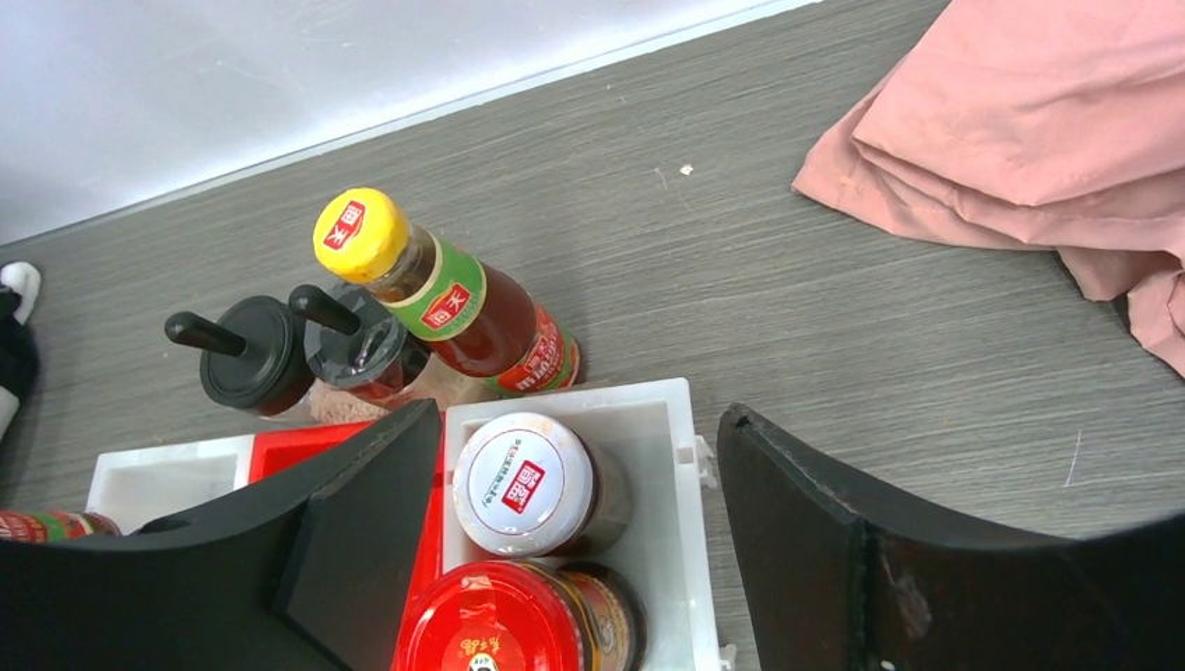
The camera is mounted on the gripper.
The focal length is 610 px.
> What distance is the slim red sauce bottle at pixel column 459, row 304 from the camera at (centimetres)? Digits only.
24.7
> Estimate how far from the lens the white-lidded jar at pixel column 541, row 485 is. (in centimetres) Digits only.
25.2
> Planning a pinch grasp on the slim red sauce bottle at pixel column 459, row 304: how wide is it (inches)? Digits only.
1.6
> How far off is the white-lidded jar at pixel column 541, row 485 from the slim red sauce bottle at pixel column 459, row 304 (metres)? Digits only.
0.083
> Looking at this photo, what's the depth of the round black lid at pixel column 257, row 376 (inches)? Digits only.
12.1
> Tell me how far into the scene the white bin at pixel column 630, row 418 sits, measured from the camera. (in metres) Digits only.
0.290
